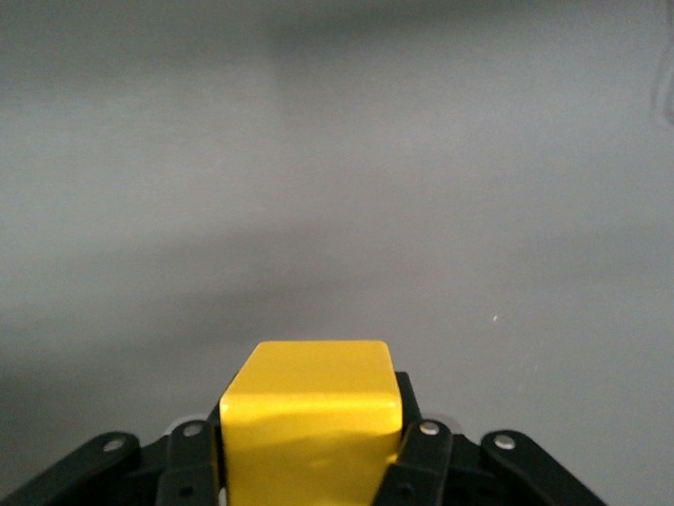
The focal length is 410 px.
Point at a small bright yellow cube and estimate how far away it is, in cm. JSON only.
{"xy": [312, 408], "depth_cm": 10.7}
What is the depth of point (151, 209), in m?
0.42
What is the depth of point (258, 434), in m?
0.11
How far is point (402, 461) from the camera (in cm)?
9.4
